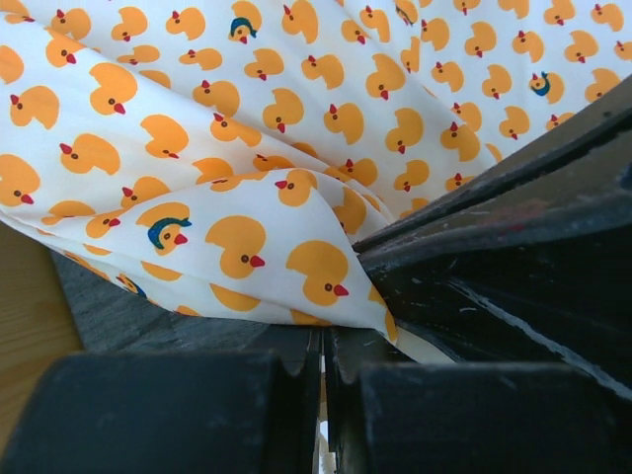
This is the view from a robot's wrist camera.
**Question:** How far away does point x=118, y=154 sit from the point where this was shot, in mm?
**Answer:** Estimated at 118 millimeters.

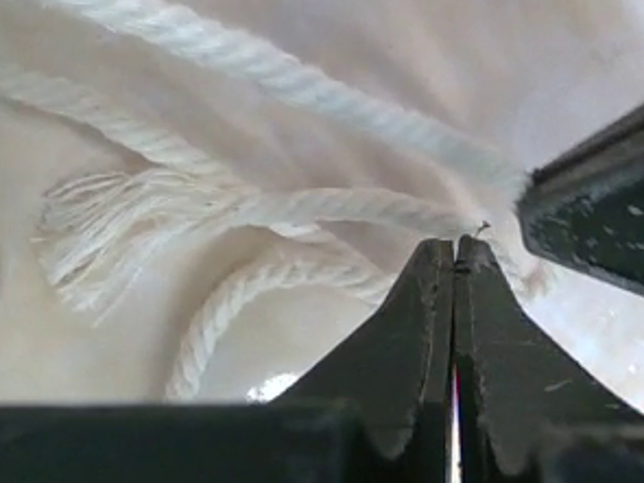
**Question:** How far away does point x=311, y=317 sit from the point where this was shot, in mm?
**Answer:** Estimated at 187 millimeters.

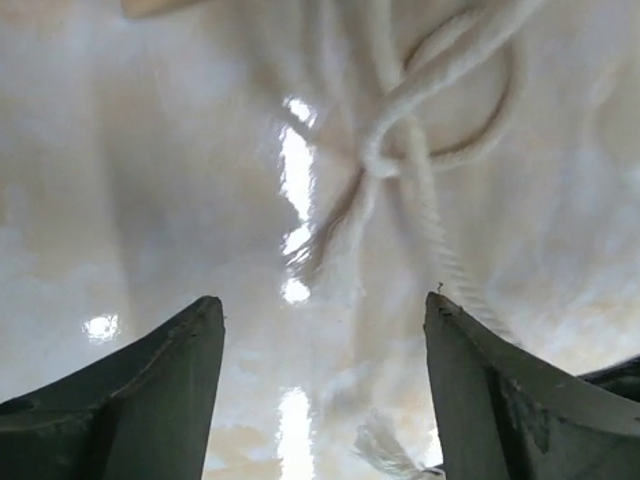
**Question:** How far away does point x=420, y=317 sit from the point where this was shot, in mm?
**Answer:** Estimated at 213 millimeters.

